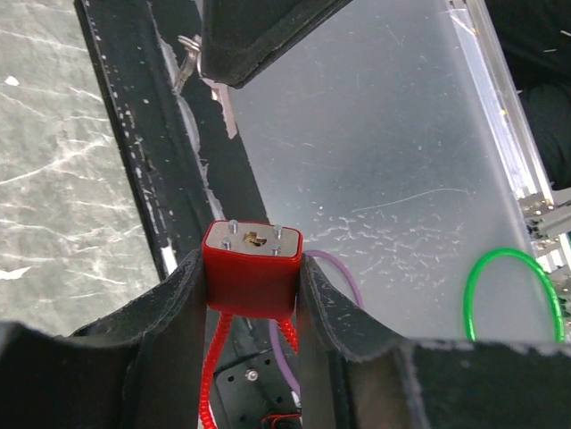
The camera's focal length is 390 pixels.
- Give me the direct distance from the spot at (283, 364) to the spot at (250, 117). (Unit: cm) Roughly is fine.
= 27
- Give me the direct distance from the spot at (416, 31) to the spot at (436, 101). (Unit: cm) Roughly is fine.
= 11
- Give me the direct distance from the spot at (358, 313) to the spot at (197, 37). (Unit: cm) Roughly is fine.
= 41
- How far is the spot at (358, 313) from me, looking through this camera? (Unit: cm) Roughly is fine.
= 9
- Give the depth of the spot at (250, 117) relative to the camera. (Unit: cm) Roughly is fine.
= 43
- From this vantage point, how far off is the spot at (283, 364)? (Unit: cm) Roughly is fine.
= 40
